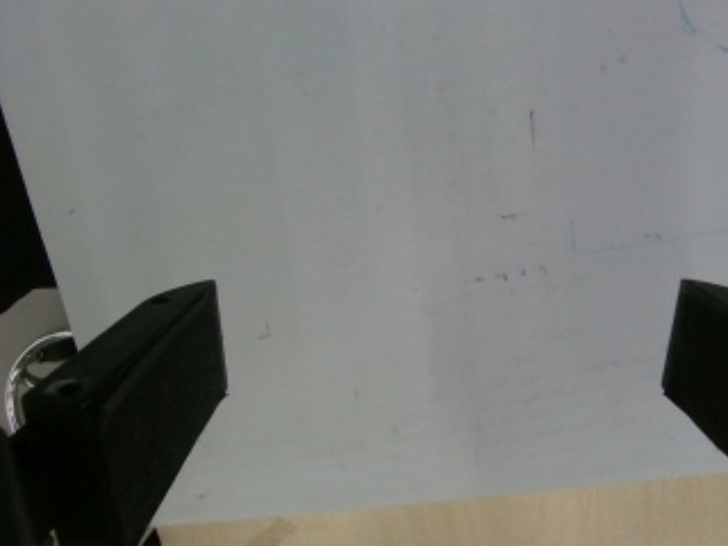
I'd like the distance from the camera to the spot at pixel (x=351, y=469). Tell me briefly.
259 mm from the camera.

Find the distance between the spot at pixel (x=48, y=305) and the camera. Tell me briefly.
Approximately 1008 mm.

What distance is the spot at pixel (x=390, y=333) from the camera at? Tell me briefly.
Roughly 239 mm.

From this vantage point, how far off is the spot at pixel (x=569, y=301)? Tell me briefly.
Estimated at 225 mm.

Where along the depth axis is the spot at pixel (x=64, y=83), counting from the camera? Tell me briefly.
Maybe 231 mm.

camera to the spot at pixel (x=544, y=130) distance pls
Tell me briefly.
209 mm, roughly.

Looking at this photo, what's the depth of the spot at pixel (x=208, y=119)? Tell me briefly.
226 mm.

